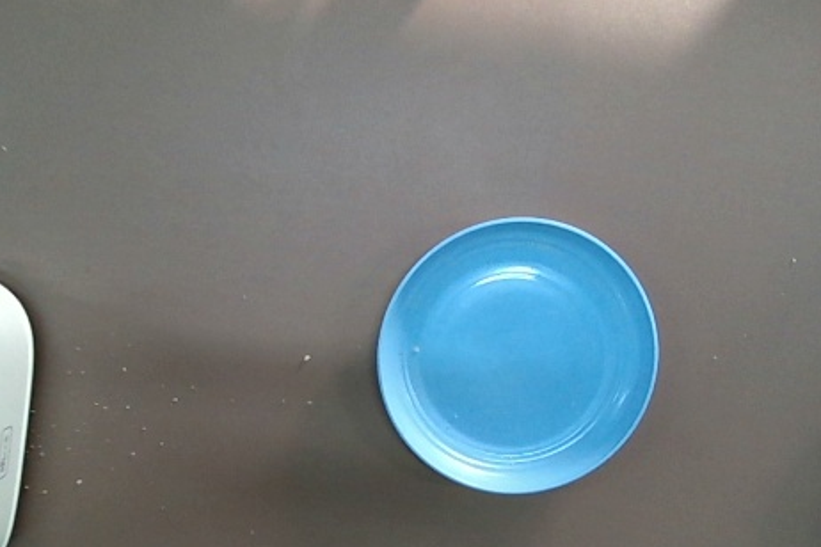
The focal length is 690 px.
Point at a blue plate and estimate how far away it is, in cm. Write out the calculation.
Pixel: (518, 343)
Edge pixels: (418, 455), (617, 257)
Apparent size = sqrt((617 - 418)^2 + (455 - 257)^2) = 281 px
Real size: about 19.7 cm
Distance = focal length * real size / apparent size = 690 * 19.7 / 281 = 48.4 cm
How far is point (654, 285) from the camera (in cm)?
50.3
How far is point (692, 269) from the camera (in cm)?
50.2
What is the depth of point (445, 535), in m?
0.533
